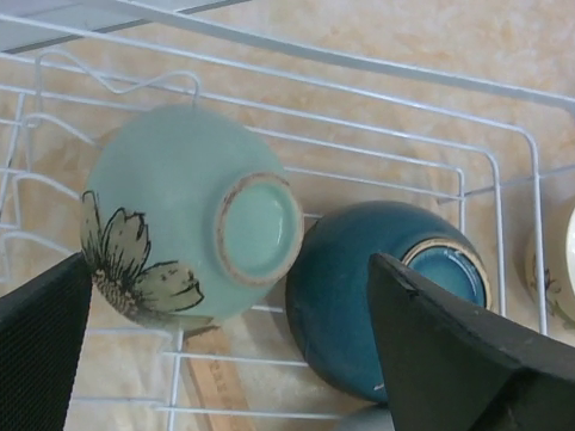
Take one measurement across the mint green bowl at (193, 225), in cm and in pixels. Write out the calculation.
Actual size ≈ 10.6 cm
Opposite edges: (140, 115), (228, 316)
Size in pixels = √((228 − 140)² + (316 − 115)²) = 219 px
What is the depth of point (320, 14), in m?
0.396
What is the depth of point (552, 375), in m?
0.064
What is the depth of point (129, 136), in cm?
24.6
